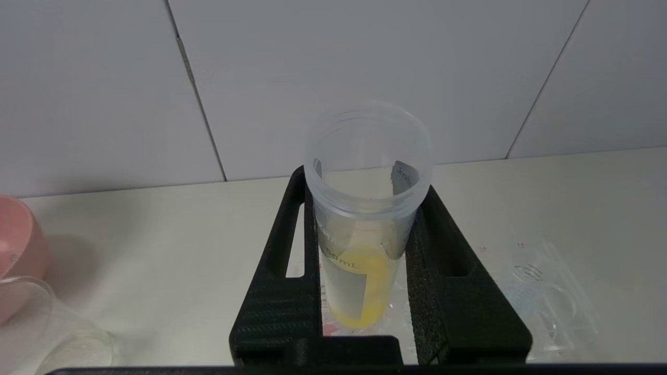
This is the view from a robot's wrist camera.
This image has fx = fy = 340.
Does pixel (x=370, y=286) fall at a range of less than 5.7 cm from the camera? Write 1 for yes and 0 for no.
0
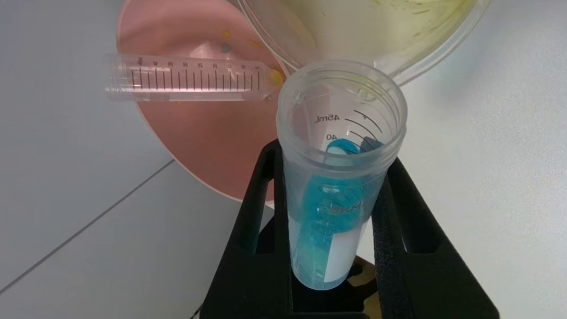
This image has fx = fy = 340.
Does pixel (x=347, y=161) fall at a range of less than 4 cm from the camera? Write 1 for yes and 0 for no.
0
